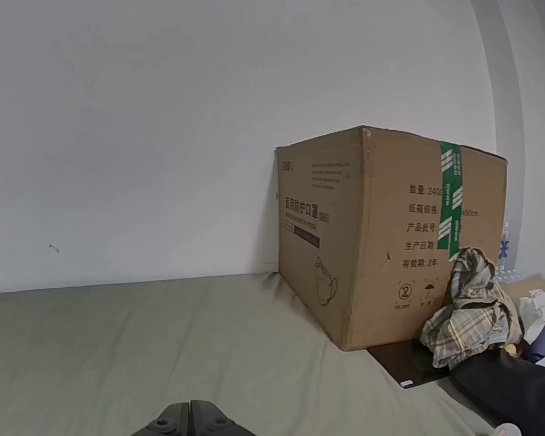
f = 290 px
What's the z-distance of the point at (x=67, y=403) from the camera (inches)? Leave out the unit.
14.6
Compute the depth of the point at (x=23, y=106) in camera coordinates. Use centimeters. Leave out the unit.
84.5
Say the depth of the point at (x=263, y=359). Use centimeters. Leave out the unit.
59.7
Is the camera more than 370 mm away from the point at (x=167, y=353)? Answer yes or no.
yes
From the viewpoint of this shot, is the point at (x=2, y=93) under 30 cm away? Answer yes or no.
no
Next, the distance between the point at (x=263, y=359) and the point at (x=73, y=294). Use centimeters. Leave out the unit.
77.4
